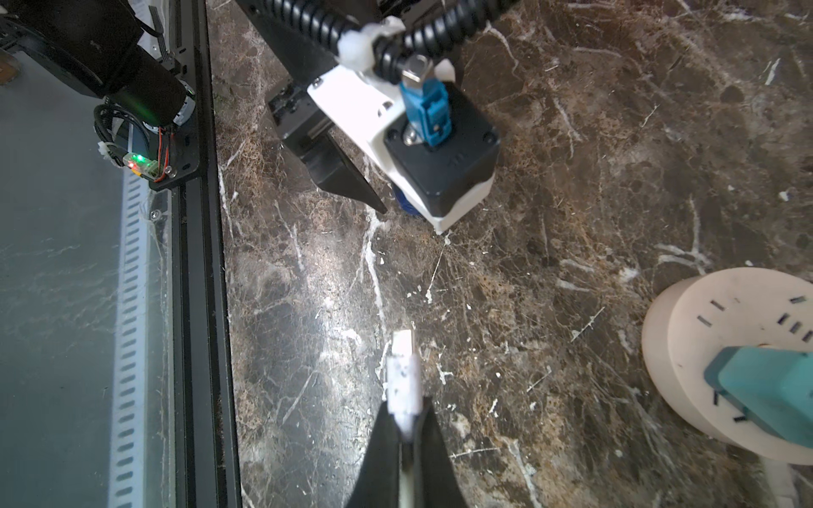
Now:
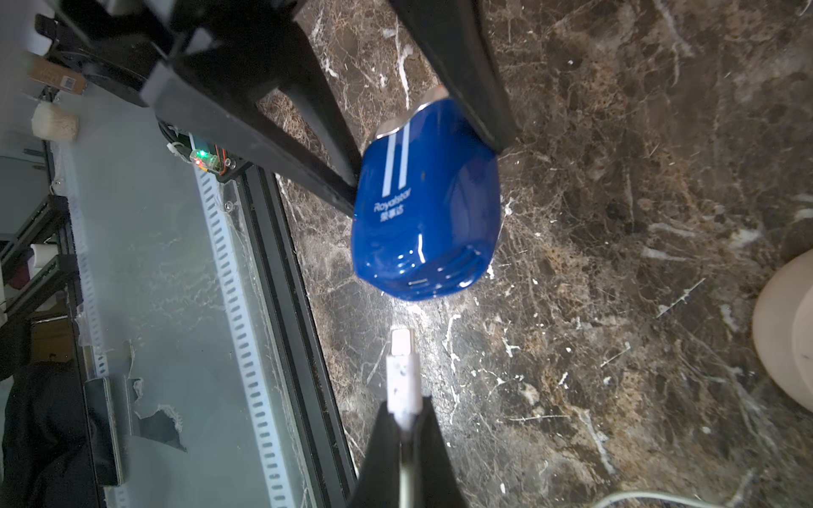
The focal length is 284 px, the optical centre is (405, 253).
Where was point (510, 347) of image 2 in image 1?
[443, 373]
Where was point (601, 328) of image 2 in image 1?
[526, 352]
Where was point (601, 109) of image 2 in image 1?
[521, 168]
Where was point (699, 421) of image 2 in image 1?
[612, 444]
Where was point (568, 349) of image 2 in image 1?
[498, 374]
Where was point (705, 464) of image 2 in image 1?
[621, 491]
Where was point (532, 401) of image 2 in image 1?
[464, 434]
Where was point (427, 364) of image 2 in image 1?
[356, 396]
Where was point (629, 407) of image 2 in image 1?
[553, 434]
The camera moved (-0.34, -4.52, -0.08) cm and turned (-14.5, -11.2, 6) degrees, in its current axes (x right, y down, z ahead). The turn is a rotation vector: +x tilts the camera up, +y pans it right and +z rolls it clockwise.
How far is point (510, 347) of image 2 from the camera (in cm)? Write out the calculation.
Same point in image 1: (443, 373)
Lens distortion: small
Without the rotation = (443, 373) rotated by (14.5, 11.2, -6) degrees = (506, 291)
Shift in y = 291 - 347 = -56 px
Pixels from centre = 291 - 253 = 38 px
Depth = (focal length * move down - pixels from centre * move ahead) / shift = (284 * (-4.52) - 38 * (-0.08)) / (-56) = (-1283.68 - (-3.04)) / (-56) = -1280.64 / (-56) = 22.9 cm
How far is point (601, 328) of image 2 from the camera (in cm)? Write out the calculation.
Same point in image 1: (526, 352)
Lens distortion: small
Without the rotation = (526, 352) rotated by (14.5, 11.2, -6) degrees = (597, 266)
Shift in y = 266 - 328 = -62 px
Pixels from centre = 266 - 253 = 13 px
Depth = (focal length * move down - pixels from centre * move ahead) / shift = (284 * (-4.52) - 13 * (-0.08)) / (-62) = (-1283.68 - (-1.04)) / (-62) = -1282.64 / (-62) = 20.7 cm
